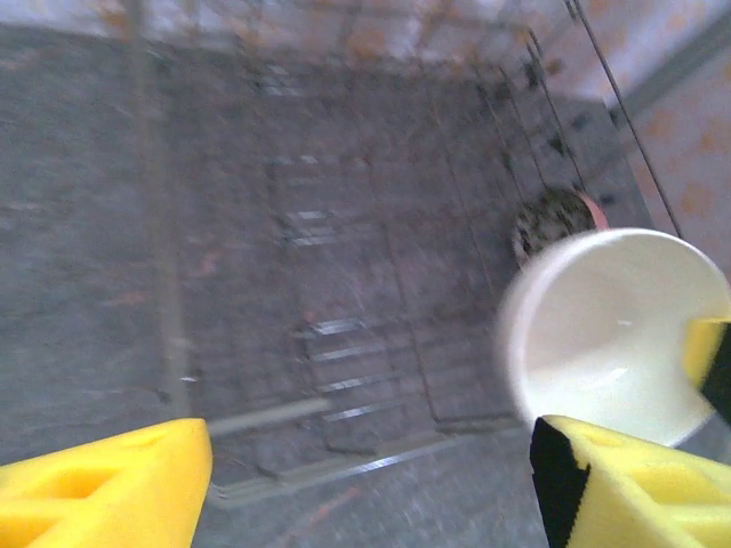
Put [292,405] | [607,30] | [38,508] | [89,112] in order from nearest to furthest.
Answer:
[38,508]
[292,405]
[89,112]
[607,30]

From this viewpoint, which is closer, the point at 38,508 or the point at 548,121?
the point at 38,508

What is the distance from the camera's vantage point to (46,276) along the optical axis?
39.6 centimetres

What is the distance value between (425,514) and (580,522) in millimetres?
402

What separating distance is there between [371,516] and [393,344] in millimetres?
165

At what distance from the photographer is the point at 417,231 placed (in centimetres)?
53.9

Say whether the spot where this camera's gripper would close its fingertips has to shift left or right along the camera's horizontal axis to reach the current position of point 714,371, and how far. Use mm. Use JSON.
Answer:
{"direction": "right", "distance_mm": 163}

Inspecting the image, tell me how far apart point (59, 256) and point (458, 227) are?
0.428 metres

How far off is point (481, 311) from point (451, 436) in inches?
5.87

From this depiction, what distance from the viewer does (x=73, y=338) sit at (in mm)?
386

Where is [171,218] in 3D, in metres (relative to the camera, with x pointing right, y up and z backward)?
(-0.189, 0.057, -0.450)

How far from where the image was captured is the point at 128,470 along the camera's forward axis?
0.070m

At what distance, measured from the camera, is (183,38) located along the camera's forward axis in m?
0.521

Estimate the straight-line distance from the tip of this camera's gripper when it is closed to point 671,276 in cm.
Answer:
20.7

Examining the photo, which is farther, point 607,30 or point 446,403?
point 607,30

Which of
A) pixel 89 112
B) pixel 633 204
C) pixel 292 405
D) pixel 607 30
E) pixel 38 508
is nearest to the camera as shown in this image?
pixel 38 508

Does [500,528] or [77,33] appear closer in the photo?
[500,528]

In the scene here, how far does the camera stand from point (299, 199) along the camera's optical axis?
505 mm

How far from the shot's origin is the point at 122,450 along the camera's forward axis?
0.076 m

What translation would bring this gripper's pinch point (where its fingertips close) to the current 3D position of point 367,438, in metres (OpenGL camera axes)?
(0.006, -0.124, -0.342)

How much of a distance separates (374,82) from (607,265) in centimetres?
46.2

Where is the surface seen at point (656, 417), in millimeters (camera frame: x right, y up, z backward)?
(156, -75, -234)

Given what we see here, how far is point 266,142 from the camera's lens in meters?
0.517

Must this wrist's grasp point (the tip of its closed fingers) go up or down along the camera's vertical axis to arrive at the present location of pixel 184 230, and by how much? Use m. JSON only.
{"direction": "up", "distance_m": 0.080}

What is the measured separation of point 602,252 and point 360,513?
1.039 ft

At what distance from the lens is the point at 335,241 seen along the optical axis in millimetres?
500

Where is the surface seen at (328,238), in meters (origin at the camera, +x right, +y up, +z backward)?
(-0.035, 0.041, -0.499)
